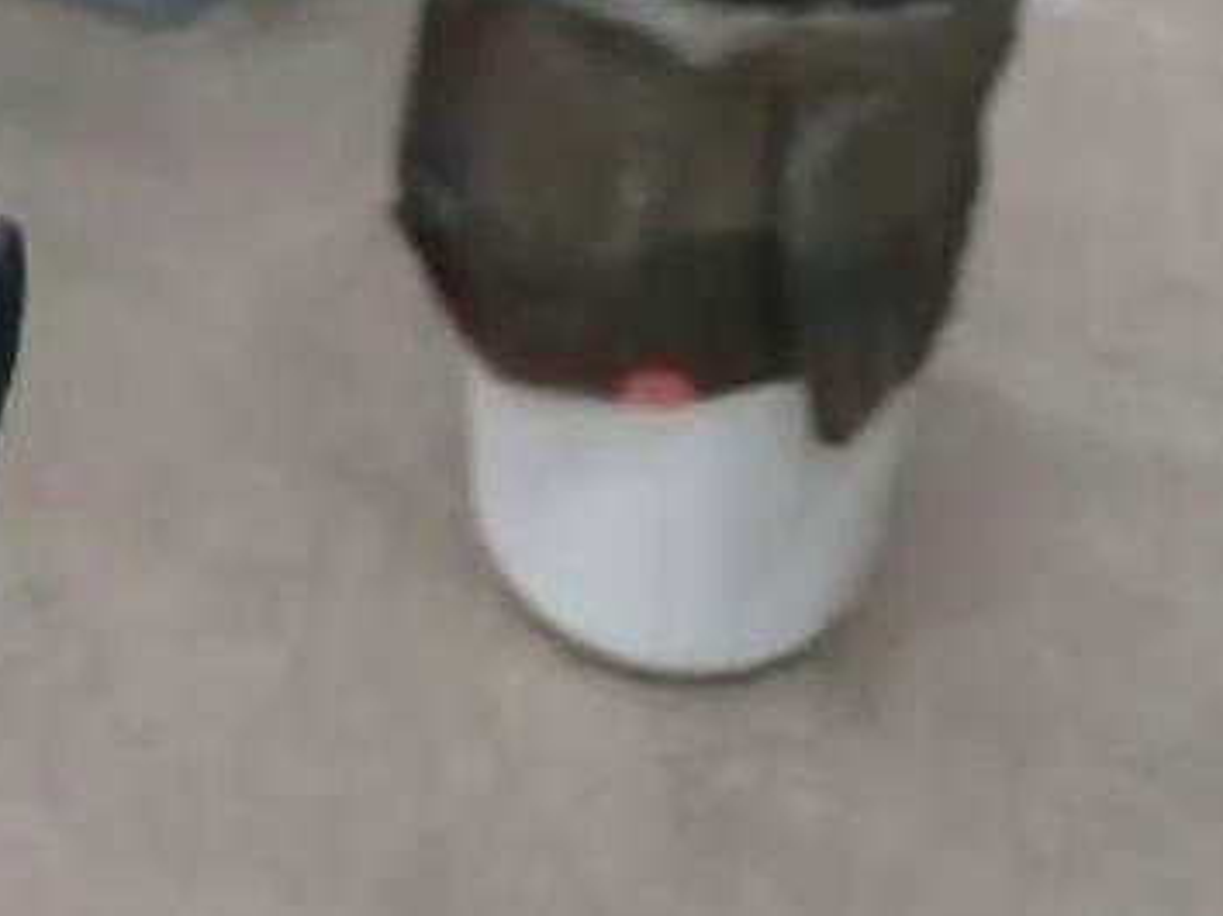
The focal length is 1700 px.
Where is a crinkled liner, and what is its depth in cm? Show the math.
Location: (627, 188)
Edges: (426, 7), (983, 110)
Span in pixels = √((983 - 426)² + (110 - 7)²) = 566 px
Physical span ≈ 21.0 cm
Distance = focal length × physical span / span in pixels = 1700 × 21.0 / 566 = 63.1 cm
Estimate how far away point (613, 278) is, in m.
0.630
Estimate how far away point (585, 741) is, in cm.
68.6
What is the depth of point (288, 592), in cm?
73.2
